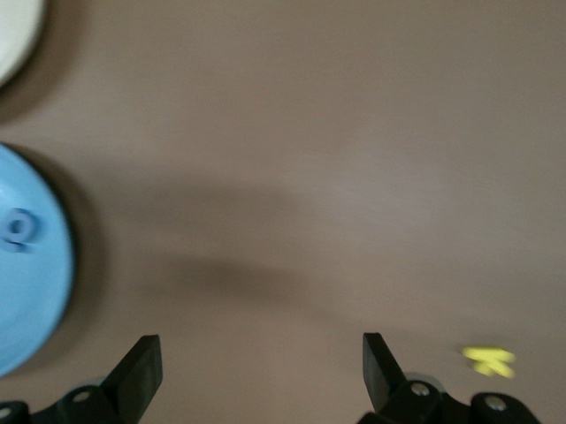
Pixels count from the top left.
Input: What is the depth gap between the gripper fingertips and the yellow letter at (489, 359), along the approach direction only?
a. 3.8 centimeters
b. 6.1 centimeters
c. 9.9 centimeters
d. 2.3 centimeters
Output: c
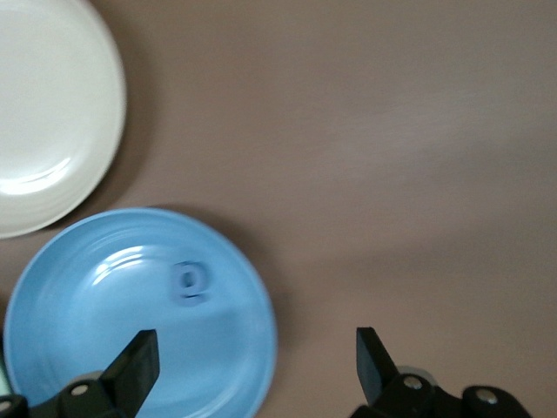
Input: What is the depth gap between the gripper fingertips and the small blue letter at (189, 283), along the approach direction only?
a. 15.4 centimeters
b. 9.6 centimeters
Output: b
